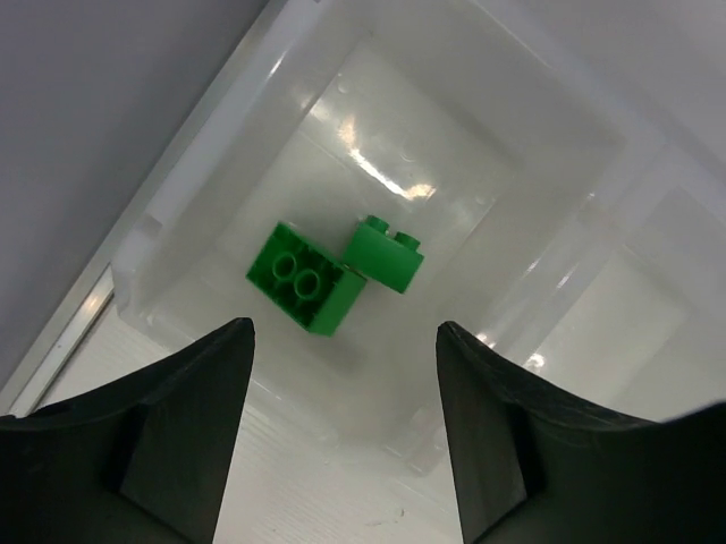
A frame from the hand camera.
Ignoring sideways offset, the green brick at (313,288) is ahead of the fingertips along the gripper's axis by 3.9cm.
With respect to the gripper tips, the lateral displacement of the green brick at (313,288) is 1.4cm to the left.
